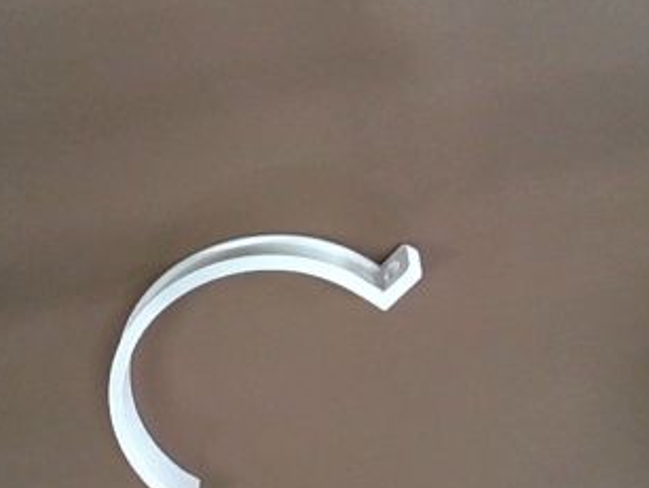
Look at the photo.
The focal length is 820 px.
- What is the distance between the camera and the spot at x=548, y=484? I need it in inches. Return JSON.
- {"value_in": 18.1}
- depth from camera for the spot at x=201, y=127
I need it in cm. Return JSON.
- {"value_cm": 36.4}
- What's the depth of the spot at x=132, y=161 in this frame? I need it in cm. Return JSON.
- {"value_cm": 36.7}
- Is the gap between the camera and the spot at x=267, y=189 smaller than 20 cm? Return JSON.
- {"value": false}
